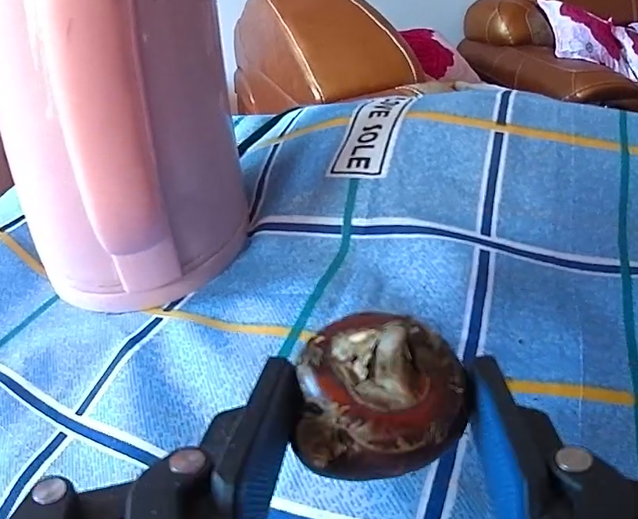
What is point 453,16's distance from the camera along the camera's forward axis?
227.6cm

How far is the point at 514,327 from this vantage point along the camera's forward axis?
20.5 cm

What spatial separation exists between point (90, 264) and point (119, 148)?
0.11m

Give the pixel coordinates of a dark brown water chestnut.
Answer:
(380, 403)

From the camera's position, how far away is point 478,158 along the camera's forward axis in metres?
0.26

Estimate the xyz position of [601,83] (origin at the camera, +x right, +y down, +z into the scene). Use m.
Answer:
(1.174, -0.750, 1.661)

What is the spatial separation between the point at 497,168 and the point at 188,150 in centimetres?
16.9

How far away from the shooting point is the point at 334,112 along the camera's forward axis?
31.6 centimetres

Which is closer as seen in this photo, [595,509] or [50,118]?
[595,509]

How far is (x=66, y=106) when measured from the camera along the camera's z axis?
0.13m

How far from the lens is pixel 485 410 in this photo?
0.10 metres

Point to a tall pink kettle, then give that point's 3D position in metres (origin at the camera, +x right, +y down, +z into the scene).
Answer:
[113, 67], at (-0.065, -0.058, 0.129)

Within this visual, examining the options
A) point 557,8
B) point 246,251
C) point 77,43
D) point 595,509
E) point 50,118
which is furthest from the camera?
point 557,8

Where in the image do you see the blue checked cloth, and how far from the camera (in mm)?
(550, 216), 242 mm

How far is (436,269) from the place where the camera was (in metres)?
0.24

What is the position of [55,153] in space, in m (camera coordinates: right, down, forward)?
(-0.122, -0.047, 0.192)

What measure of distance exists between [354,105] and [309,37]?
2.870 ft

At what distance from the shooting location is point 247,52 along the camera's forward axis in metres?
1.61

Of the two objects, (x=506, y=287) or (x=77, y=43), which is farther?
(x=506, y=287)

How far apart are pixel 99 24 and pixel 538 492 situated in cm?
15.8
